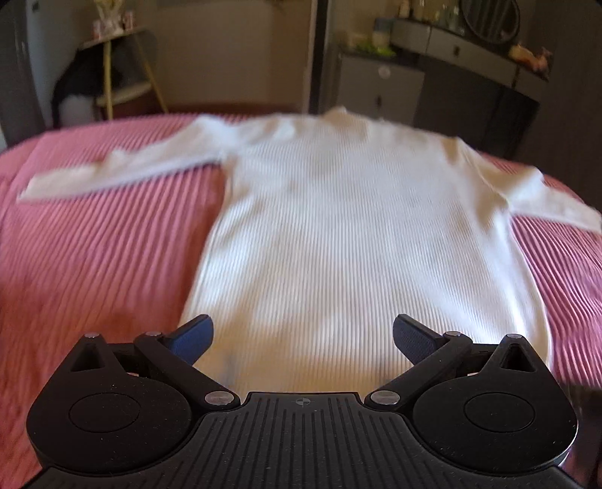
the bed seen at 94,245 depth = 0.286 m
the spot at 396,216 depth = 0.341 m
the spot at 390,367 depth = 0.208 m
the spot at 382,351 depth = 0.219 m
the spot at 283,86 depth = 1.475 m
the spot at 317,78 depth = 1.202 m
